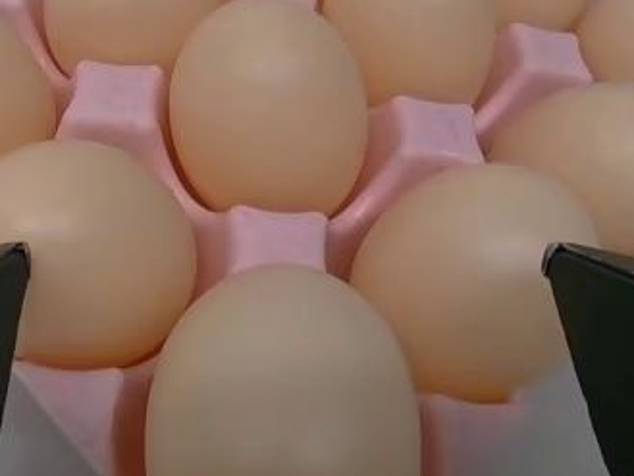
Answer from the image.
Question: Please tell me whether the spot at x=532, y=222 or the corner egg seen at x=282, y=442 is farther from the camera.
Answer: the spot at x=532, y=222

Question: Please tell me whether the spot at x=473, y=79 or the spot at x=465, y=426 is farther from the camera.
Answer: the spot at x=473, y=79

Question: Please tell me whether the spot at x=355, y=124 or the spot at x=480, y=284 is farther from the camera.
Answer: the spot at x=355, y=124

Question: Estimate depth: the spot at x=172, y=120. Measure in centimeters.
Answer: 13.8 cm

